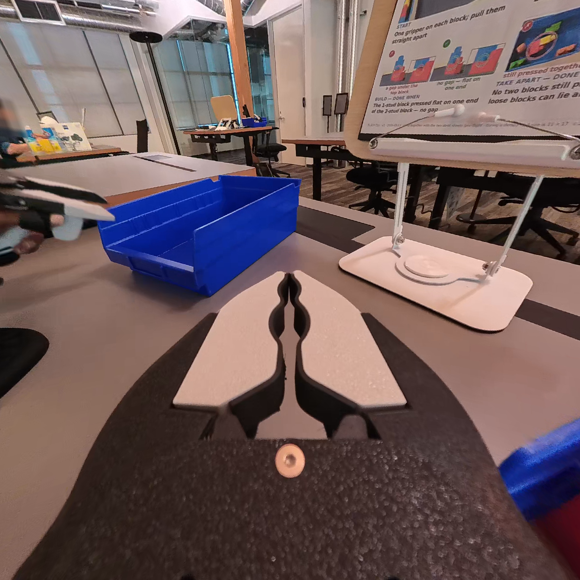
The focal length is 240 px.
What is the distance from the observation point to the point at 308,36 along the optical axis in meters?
4.047

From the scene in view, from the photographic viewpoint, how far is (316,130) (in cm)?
483.5

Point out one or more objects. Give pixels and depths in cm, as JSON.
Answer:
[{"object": "grey table", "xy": [94, 314], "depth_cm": 32.8}, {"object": "instruction sheet", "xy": [470, 62], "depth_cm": 24.5}, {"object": "white stand", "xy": [439, 282], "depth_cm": 32.9}]

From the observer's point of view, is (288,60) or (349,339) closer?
(349,339)

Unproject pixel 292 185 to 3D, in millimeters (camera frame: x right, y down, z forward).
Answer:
(5, -190, 445)

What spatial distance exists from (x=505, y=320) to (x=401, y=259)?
154mm

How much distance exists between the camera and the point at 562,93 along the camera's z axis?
202 mm

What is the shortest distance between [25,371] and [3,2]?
7.428 meters

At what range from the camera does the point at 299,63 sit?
4479 mm

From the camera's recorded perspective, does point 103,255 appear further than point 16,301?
Yes

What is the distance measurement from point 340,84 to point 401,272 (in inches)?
219.45

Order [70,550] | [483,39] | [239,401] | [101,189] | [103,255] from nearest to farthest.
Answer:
[70,550], [239,401], [483,39], [103,255], [101,189]

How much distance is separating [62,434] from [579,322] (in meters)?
0.516

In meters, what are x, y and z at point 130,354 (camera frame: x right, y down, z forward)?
(-0.174, 0.071, 0.266)

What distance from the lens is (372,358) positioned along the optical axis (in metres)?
0.077

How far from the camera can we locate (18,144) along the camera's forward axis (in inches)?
79.86

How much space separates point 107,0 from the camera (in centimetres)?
415.5

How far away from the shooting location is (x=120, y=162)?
119.9 centimetres
